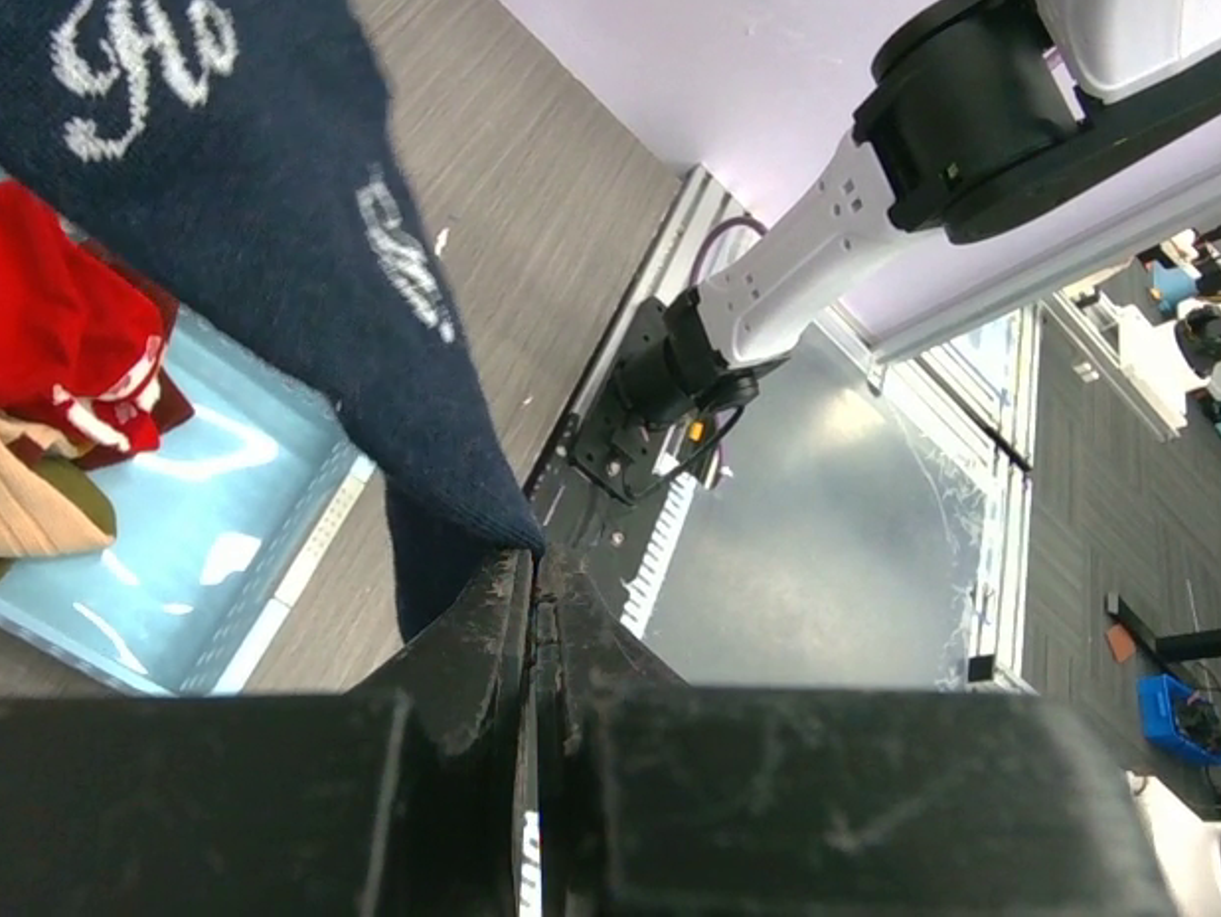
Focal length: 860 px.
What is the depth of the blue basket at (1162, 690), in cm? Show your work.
True size ≈ 33.2 cm
Edges: (1151, 676), (1195, 765)
Apparent size = sqrt((1195 - 1151)^2 + (765 - 676)^2) = 99 px
Distance from the camera = focal length * true size / apparent size = 860 * 33.2 / 99 = 288.4 cm
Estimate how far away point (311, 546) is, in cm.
42.9
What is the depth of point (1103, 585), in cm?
288.4
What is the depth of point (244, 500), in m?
0.500
